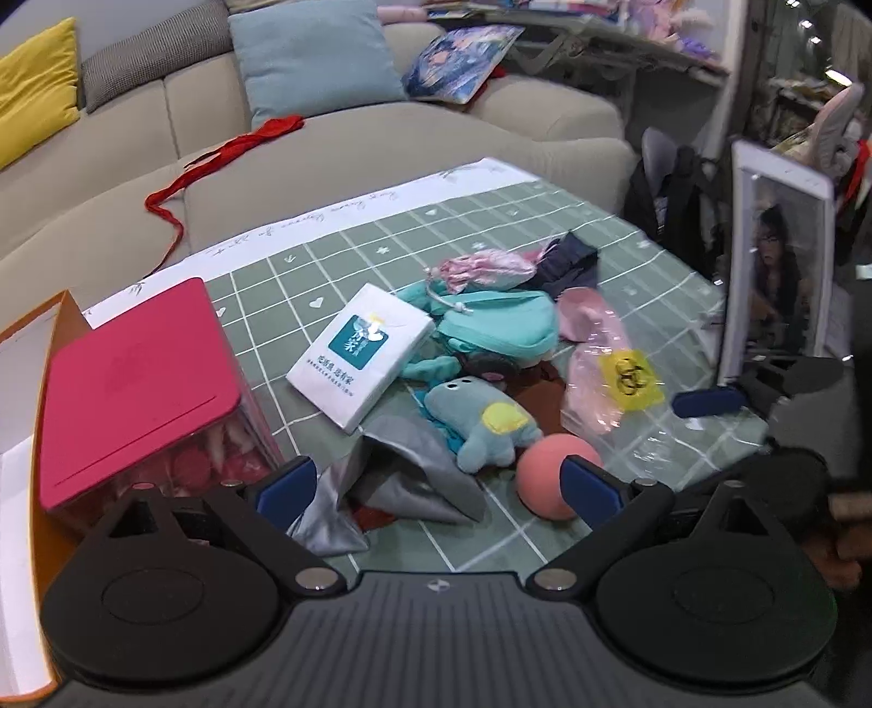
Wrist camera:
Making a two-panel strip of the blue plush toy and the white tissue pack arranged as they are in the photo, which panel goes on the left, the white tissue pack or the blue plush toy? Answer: The white tissue pack
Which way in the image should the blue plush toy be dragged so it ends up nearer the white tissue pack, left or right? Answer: Left
